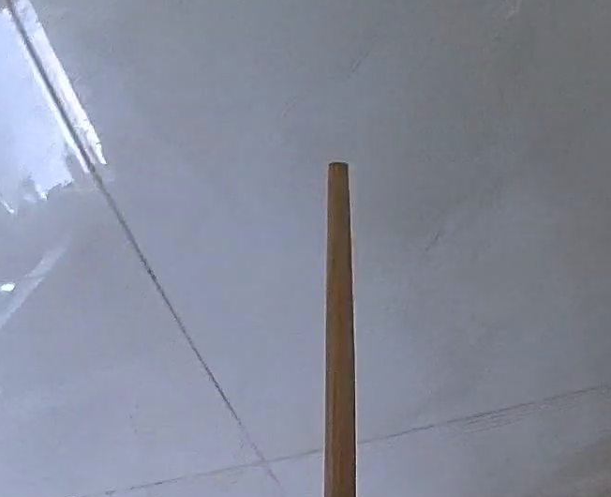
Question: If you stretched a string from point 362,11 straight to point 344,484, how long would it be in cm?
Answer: About 14.0 centimetres.

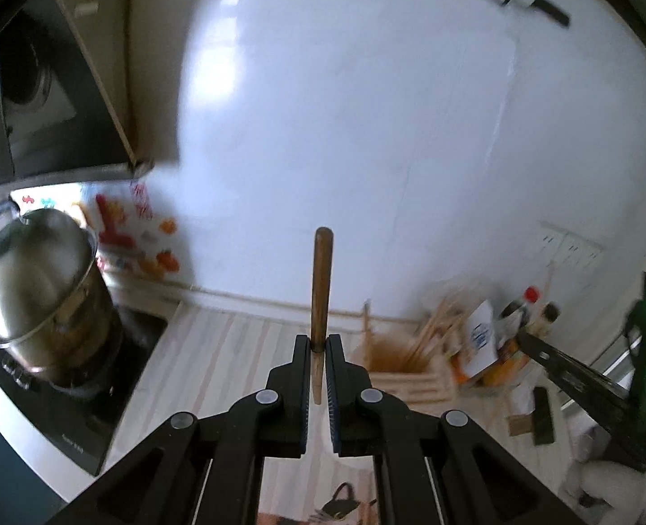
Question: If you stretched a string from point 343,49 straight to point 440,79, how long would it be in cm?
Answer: About 12.9 centimetres.

